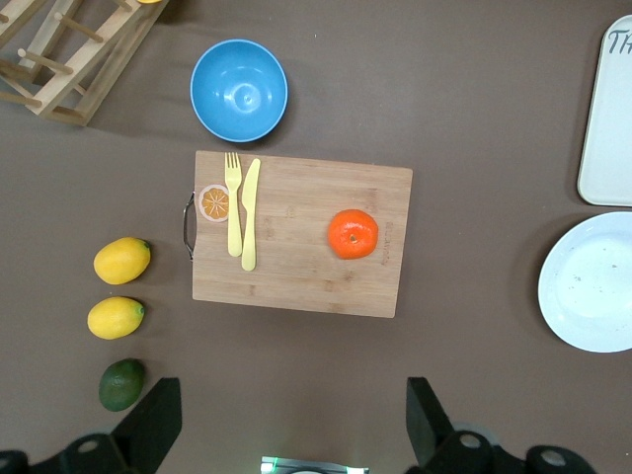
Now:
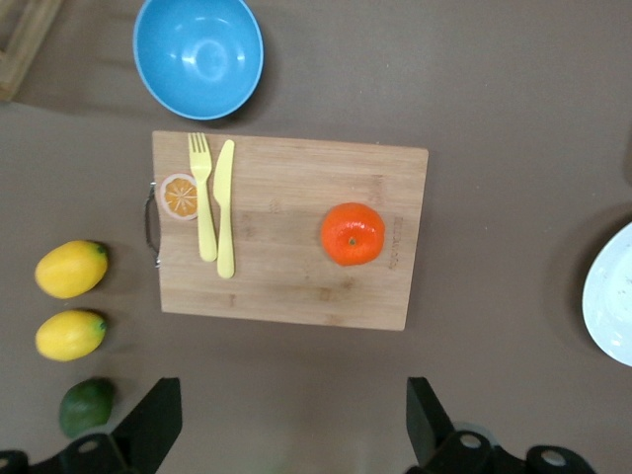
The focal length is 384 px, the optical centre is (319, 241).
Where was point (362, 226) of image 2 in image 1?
[361, 226]
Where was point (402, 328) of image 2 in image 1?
[392, 316]
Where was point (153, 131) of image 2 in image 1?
[196, 151]
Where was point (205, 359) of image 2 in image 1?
[226, 343]
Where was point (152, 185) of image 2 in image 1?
[192, 193]
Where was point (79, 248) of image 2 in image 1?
[130, 242]
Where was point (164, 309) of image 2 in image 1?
[194, 297]
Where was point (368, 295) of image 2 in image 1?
[365, 287]
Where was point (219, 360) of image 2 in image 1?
[238, 344]
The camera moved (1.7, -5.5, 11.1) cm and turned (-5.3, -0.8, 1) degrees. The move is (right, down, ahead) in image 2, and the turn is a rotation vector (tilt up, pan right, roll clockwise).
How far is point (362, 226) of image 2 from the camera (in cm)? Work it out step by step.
Match in image 1: (361, 226)
Lens distortion: small
Corrected for the turn = (361, 226) rotated by (5.3, 0.8, -1) degrees = (366, 189)
Disparity in y = 189 - 226 = -37 px
Pixels from centre = 189 - 241 = -52 px
Depth = (focal length * move down - pixels from centre * move ahead) / disparity = (384 * (-5.5) - (-52) * 11.1) / (-37) = (-2112 - (-577.2)) / (-37) = -1534.8 / (-37) = 41.5 cm
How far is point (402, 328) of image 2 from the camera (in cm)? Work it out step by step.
Match in image 1: (392, 316)
Lens distortion: small
Corrected for the turn = (392, 316) rotated by (5.3, 0.8, -1) degrees = (398, 279)
Disparity in y = 279 - 328 = -49 px
Pixels from centre = 279 - 241 = 38 px
Depth = (focal length * move down - pixels from centre * move ahead) / disparity = (384 * (-5.5) - 38 * 11.1) / (-49) = (-2112 - 421.8) / (-49) = -2533.8 / (-49) = 51.7 cm
